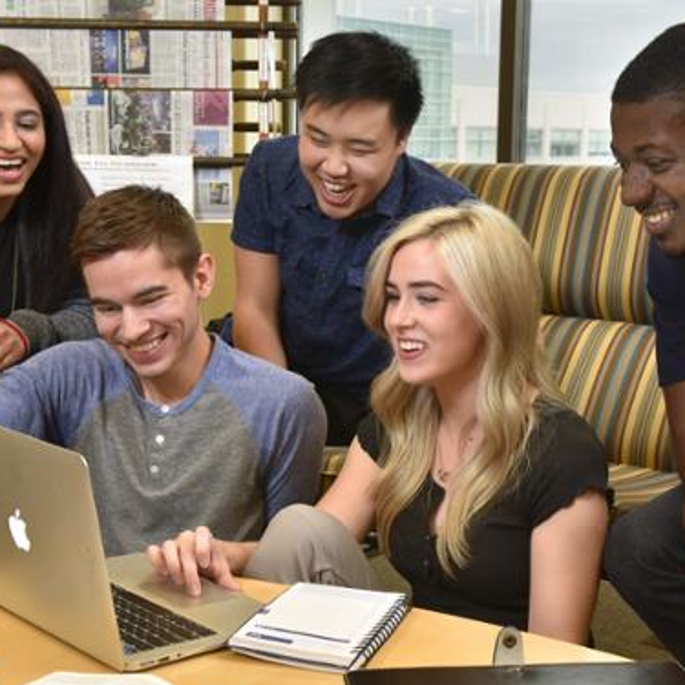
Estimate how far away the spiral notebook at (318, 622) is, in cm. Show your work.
Opposite edges: (228, 646), (407, 599)
True size ≈ 19.5 cm
Size in the image = √((407 - 228)² + (646 - 599)²) = 185 px
Focal length ≈ 1240 px
Depth = focal length × true size / size in the image = 1240 × 19.5 / 185 = 130.7 cm
